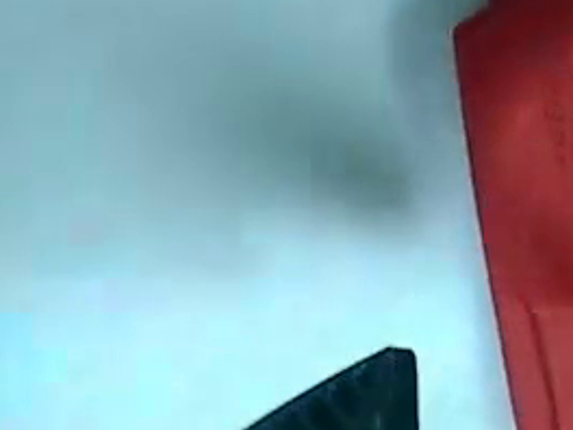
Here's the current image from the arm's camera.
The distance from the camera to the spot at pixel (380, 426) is 12.0 centimetres.
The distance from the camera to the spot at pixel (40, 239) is 14.2 centimetres.
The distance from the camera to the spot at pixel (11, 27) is 13.5 centimetres.
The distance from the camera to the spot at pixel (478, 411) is 15.1 centimetres.
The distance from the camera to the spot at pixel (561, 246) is 13.9 centimetres.
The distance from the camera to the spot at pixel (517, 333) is 14.4 centimetres.
